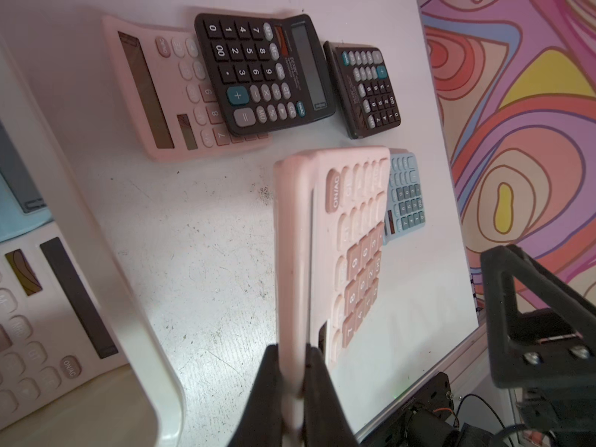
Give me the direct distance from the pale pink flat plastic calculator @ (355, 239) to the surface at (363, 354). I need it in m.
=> 0.299 m
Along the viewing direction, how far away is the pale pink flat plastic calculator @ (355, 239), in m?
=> 0.136 m
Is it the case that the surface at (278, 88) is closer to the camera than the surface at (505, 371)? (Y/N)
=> N
